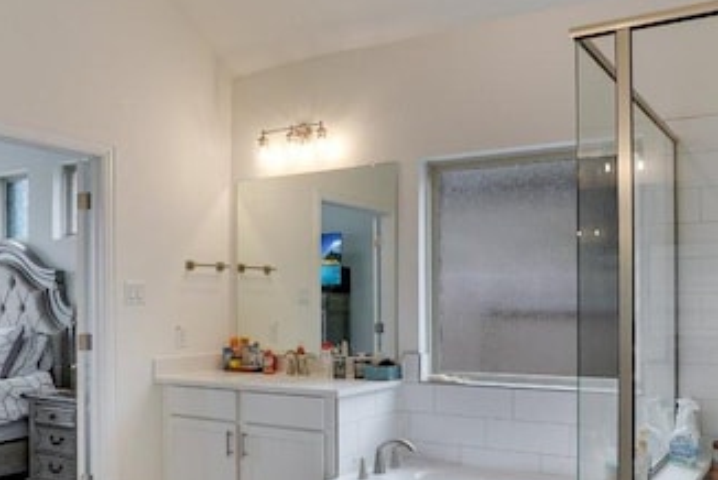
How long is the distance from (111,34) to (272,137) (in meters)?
0.89

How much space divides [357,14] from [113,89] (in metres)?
1.26

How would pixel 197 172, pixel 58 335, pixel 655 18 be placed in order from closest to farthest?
pixel 655 18
pixel 197 172
pixel 58 335

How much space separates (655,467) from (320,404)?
5.26 feet

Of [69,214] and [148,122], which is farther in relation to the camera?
[69,214]

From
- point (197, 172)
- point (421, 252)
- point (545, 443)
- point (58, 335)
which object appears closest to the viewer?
point (545, 443)

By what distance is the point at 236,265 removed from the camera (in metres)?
4.13

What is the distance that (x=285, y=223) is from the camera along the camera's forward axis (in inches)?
154

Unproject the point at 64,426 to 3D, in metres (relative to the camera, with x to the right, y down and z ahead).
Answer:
(-1.78, 1.18, 4.42)

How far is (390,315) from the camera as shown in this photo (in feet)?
11.1

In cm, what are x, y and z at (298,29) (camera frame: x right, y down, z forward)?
(-28, -109, 373)

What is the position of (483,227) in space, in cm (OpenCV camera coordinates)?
(61, -6, 317)

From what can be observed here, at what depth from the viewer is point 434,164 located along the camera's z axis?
3355 mm

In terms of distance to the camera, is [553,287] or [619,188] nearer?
[619,188]

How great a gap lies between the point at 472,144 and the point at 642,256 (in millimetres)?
1545

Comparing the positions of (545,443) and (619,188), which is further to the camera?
(545,443)

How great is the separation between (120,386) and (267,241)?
110 cm

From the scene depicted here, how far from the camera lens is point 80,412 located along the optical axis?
3.55m

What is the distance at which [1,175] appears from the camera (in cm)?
625

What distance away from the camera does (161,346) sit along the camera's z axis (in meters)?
3.72

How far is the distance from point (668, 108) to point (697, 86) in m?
0.27

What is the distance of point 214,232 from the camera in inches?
160

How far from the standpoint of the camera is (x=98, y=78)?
3562mm
